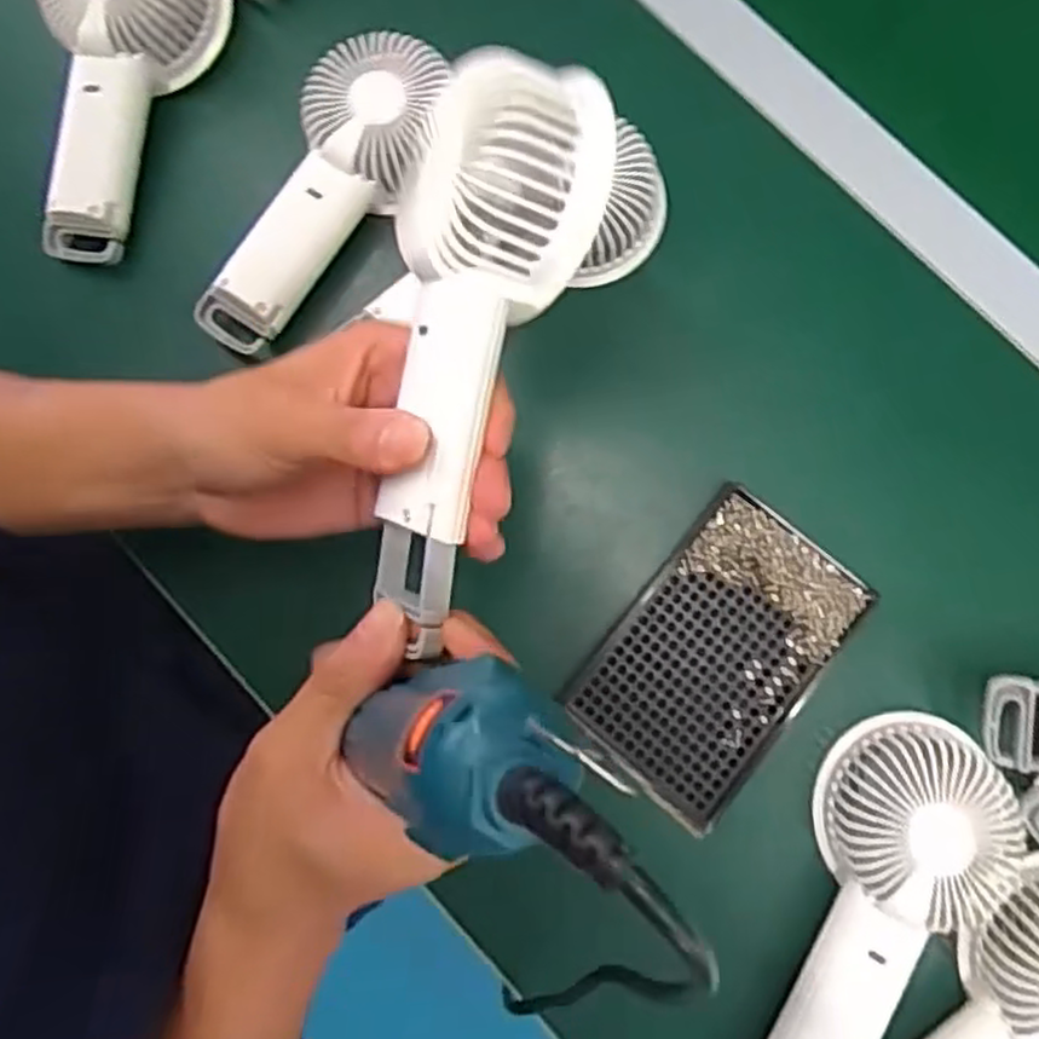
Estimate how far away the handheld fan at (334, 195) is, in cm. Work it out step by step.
Endpoints: (400, 32), (245, 357)
Actual span: about 18.3 cm
Span in the image = sqrt((400 - 245)^2 + (357 - 32)^2) = 360 px
Focal length: about 860 px
Distance = focal length * actual span / span in the image = 860 * 18.3 / 360 = 43.7 cm
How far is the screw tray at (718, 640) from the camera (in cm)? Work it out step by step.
Endpoints: (813, 542), (627, 775)
Actual span: about 14.3 cm
Span in the image = sqrt((813 - 627)^2 + (775 - 542)^2) = 298 px
Distance = focal length * actual span / span in the image = 860 * 14.3 / 298 = 41.3 cm
